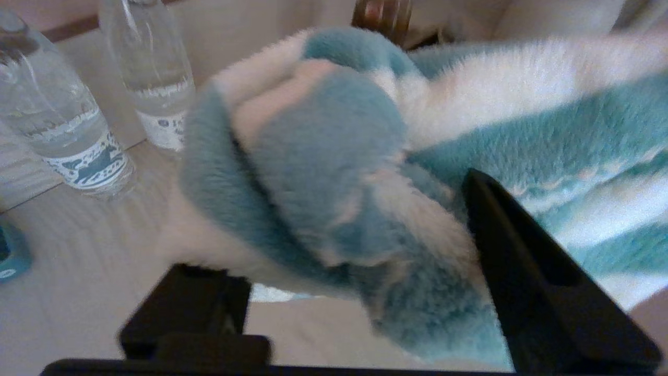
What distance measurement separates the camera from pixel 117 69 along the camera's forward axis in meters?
0.313

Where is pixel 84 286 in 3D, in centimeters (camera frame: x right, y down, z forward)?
(-25.0, 9.4, 33.6)

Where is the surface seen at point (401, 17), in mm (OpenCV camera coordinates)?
(72, -188, 363)

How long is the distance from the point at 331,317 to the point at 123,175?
273 mm

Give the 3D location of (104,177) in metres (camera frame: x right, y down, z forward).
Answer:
(-0.238, -0.016, 0.347)

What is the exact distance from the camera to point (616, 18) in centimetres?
46.8

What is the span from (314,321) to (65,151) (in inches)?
11.19

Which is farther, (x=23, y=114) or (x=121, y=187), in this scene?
(x=121, y=187)

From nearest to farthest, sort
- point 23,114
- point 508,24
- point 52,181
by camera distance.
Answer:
point 23,114
point 52,181
point 508,24

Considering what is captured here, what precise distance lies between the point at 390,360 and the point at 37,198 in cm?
41.4

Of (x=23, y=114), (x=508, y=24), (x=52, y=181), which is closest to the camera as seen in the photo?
(x=23, y=114)

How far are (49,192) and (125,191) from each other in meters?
0.080

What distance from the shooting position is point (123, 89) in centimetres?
36.2

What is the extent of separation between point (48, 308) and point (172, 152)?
0.194 m

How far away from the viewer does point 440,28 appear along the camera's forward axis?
23.62 inches

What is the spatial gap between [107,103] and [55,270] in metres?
0.179

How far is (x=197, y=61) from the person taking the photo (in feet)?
1.359

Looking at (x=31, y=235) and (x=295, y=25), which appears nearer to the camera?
(x=31, y=235)

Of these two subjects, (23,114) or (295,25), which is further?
(295,25)

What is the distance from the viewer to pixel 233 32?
42.4 centimetres

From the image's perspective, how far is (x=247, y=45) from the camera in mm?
452

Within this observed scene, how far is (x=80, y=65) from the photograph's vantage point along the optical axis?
0.322 metres

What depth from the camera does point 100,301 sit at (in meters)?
0.330
